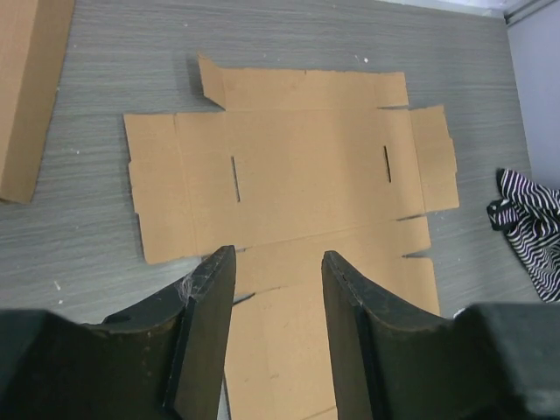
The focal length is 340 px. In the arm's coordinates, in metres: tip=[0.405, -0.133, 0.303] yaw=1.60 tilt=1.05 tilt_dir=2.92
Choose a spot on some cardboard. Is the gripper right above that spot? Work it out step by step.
Cardboard: pixel (306, 170)
Where the gripper would land: (179, 250)
Offset right in the picture: about 0.170 m
Offset up in the picture: about 0.117 m
Picture right, in the arm's axes = (cos(yaw), sin(yaw)) = (cos(1.60), sin(1.60)) = (-0.029, 1.000)
Picture up, in the arm's axes = (-sin(yaw), cos(yaw)) = (-1.000, -0.029)
Move = offset right * picture right + offset up * picture up = 0.170 * (-0.029, 1.000) + 0.117 * (-1.000, -0.029) = (-0.122, 0.167) m
New position = tip + move = (0.405, -0.133) + (-0.122, 0.167) = (0.283, 0.034) m
Length of the move = sqrt((-0.122)^2 + 0.167^2) = 0.207 m
Lined up (within 0.02 m)? 0.207 >= 0.02, so no
